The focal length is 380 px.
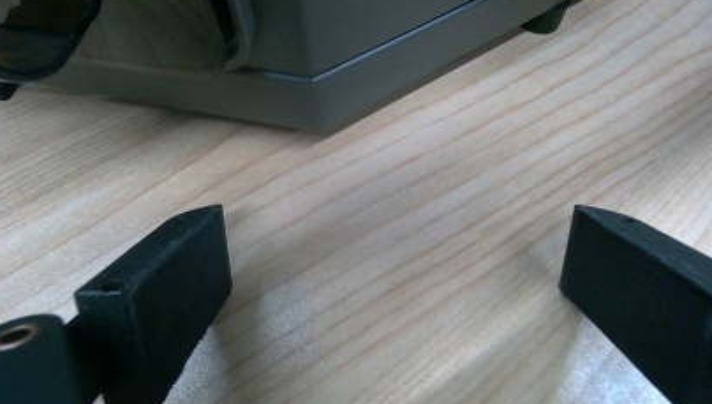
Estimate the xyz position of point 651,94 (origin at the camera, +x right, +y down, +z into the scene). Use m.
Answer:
(0.098, -0.036, 0.126)

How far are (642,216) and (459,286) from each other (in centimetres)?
5.7

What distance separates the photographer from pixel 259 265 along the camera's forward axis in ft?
0.317

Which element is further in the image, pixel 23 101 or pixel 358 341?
pixel 23 101

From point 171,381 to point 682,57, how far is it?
18.2cm

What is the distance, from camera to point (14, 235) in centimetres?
10.2

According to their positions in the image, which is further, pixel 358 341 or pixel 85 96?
pixel 85 96

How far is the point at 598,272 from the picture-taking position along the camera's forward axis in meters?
0.074

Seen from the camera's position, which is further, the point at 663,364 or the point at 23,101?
the point at 23,101

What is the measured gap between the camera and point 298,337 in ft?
0.289

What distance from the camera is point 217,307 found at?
0.263 ft

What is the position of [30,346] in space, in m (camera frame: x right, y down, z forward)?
(-0.041, 0.018, 0.047)

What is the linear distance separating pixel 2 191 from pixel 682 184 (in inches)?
7.72

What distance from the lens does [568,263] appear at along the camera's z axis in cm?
8.3

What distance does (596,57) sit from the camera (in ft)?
0.439

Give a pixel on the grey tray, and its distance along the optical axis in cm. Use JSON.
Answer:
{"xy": [353, 43], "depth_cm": 9.0}

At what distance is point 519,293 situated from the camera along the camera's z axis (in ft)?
0.306

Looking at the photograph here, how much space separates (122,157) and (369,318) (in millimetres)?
87
